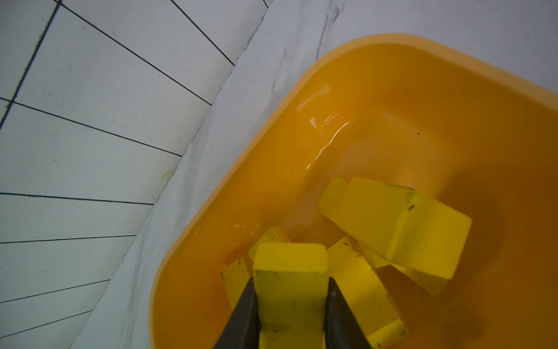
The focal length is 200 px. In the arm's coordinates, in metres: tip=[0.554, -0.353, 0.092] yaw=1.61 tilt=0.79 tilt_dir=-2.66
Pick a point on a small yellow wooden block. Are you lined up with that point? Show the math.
Small yellow wooden block: at (289, 258)
Where the gripper would land if lowered vertically: (288, 285)
Gap right in the picture ≈ 0.010 m
Gap up in the picture ≈ 0.015 m
Picture right, in the arm's axes = (cos(yaw), sin(yaw)) = (cos(1.61), sin(1.61)) = (-0.039, 0.999)
Picture up, in the arm's axes = (-sin(yaw), cos(yaw)) = (-0.999, -0.039)
Move = gap right × picture right + gap up × picture up = 0.010 × (-0.039, 0.999) + 0.015 × (-0.999, -0.039) = (-0.015, 0.009) m
Target = tip + move = (0.554, -0.353) + (-0.015, 0.009) = (0.539, -0.344) m
Distance to move = √((-0.015)² + 0.009²) = 0.017 m
Lined up (within 0.02 m)? 0.017 < 0.02, so yes
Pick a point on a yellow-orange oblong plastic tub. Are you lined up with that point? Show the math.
Yellow-orange oblong plastic tub: at (392, 45)
Where the gripper would land if lowered vertically: (288, 285)
Gap right in the picture ≈ 0.059 m
Gap up in the picture ≈ 0.115 m
Picture right, in the arm's axes = (cos(yaw), sin(yaw)) = (cos(1.61), sin(1.61)) = (-0.039, 0.999)
Picture up, in the arm's axes = (-sin(yaw), cos(yaw)) = (-0.999, -0.039)
Move = gap right × picture right + gap up × picture up = 0.059 × (-0.039, 0.999) + 0.115 × (-0.999, -0.039) = (-0.117, 0.054) m
Target = tip + move = (0.554, -0.353) + (-0.117, 0.054) = (0.437, -0.299) m
Distance to move = √((-0.117)² + 0.054²) = 0.129 m
Lined up (within 0.02 m)? 0.129 ≥ 0.02, so no
